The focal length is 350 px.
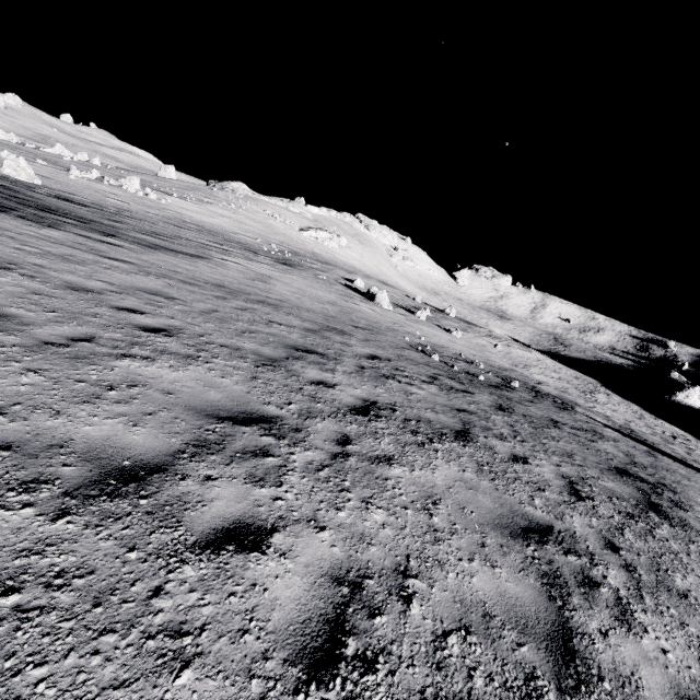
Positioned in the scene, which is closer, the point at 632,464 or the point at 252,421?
the point at 252,421

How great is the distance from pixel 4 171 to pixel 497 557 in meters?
29.9

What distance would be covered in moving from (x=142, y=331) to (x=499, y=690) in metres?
6.60

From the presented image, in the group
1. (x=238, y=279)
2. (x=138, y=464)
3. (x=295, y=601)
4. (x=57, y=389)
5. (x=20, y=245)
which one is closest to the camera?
(x=295, y=601)

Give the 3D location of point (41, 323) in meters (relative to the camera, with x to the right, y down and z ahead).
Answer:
(-4.56, -0.40, 5.16)

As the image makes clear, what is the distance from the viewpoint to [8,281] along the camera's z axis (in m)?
6.18

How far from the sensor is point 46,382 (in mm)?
3922

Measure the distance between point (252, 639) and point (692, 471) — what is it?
16198 mm

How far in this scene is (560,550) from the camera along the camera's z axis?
4461 mm

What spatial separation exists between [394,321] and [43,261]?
57.4 ft

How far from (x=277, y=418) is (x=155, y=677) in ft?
10.5

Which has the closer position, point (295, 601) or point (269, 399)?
point (295, 601)

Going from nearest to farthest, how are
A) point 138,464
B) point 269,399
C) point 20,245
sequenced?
point 138,464
point 269,399
point 20,245

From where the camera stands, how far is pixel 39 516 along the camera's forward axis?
98.4 inches

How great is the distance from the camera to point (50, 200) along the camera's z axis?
17.4 m

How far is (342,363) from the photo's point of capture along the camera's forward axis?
8773mm

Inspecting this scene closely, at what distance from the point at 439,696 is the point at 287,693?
105 centimetres

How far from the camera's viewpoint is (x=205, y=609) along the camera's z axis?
232cm

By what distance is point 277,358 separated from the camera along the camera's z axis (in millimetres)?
7383

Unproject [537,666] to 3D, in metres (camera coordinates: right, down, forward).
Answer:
(1.51, 2.55, 2.81)

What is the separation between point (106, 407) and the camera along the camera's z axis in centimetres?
389

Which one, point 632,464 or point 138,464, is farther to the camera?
point 632,464

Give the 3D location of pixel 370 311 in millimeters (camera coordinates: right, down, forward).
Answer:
(1300, -2494, 22484)
